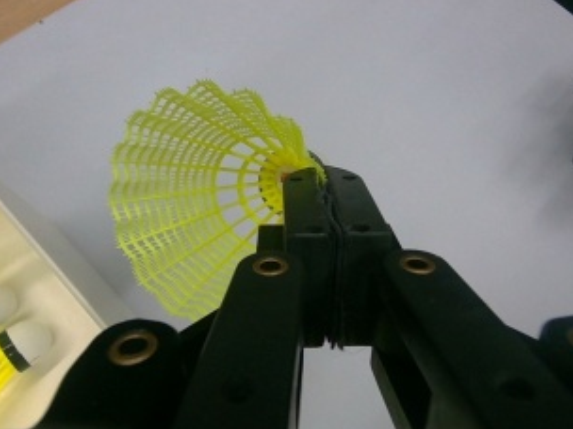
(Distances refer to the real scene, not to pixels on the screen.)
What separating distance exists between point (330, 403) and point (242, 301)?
23.9cm

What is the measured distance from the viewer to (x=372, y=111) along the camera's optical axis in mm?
354

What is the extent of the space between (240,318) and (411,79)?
0.357 m

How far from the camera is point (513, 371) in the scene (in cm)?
5.3

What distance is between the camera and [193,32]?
13.89 inches

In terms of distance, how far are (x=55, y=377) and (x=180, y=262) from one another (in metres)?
0.158

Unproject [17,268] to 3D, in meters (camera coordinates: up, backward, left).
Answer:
(-0.036, -0.270, 0.178)

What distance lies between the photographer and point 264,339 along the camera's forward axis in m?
0.061

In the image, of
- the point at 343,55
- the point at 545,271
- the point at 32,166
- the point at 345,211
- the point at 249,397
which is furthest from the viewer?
the point at 343,55

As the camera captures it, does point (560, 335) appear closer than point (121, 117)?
Yes

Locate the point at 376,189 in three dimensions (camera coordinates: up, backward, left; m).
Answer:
(0.021, -0.331, -0.073)

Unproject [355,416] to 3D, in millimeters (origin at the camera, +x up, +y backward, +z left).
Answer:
(-138, -276, -47)

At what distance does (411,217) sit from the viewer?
0.328 metres

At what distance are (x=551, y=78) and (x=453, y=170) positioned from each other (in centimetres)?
15.8

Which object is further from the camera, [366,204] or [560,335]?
[366,204]

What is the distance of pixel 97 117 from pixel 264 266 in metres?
0.288

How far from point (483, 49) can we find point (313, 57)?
0.171 m

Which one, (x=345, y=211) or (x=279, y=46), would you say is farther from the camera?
(x=279, y=46)

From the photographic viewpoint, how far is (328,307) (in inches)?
3.51

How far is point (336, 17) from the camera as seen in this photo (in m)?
0.380

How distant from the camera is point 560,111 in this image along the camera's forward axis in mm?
385

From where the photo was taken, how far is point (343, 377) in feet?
0.928

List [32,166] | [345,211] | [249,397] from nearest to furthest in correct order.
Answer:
[249,397] → [345,211] → [32,166]
